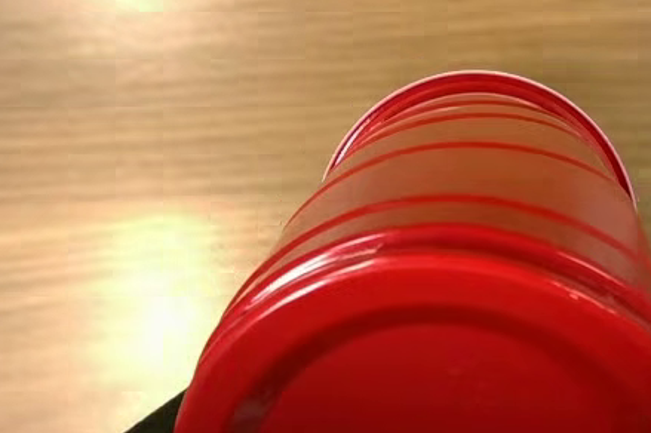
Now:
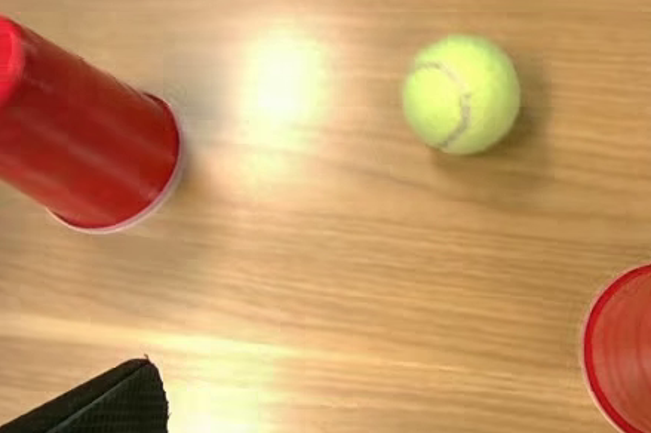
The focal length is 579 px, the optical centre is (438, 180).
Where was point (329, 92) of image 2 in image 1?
out of view
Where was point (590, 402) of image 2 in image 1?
hidden
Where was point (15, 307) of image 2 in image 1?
out of view
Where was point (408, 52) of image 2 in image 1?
out of view
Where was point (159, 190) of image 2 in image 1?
out of view
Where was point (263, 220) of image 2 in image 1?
out of view
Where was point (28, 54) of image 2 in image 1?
out of view
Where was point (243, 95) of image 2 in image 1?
out of view
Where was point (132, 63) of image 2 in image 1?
out of view
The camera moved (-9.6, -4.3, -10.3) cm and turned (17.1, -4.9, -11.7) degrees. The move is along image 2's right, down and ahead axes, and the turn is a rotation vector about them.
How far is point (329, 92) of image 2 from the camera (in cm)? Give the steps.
Same point in image 1: out of view, so can't triangulate
Estimated depth ≈ 36.6 cm
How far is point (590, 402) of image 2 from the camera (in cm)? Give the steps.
Same point in image 1: hidden, so can't triangulate
Estimated depth ≈ 29.8 cm
